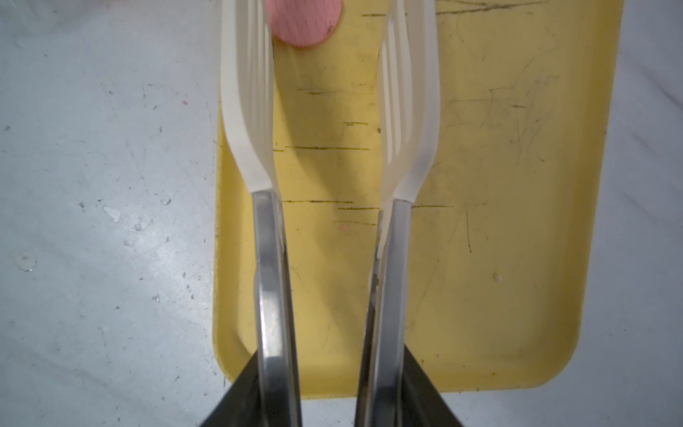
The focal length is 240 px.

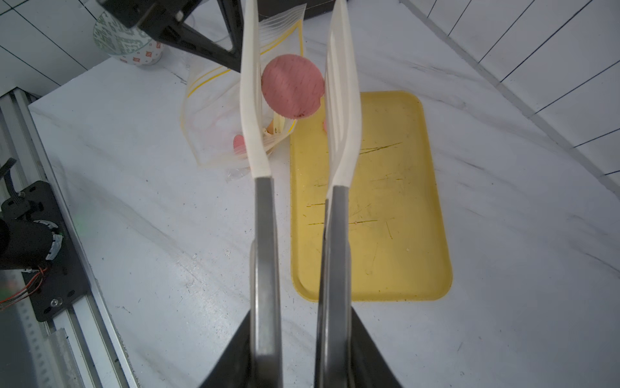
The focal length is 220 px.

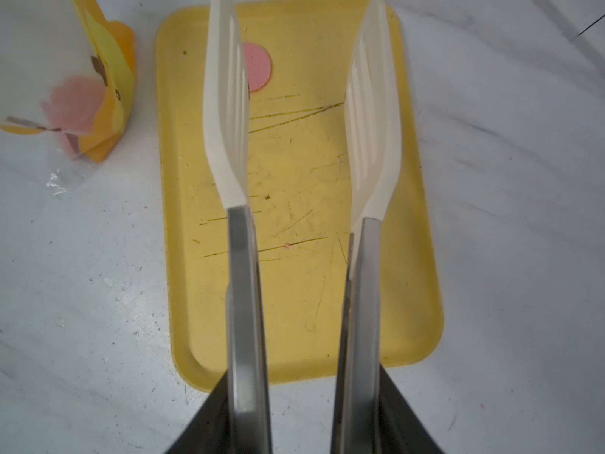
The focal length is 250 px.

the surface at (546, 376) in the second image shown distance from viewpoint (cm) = 27.4
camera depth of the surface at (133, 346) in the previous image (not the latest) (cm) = 29.7
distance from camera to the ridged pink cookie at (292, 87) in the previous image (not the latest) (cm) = 13.2
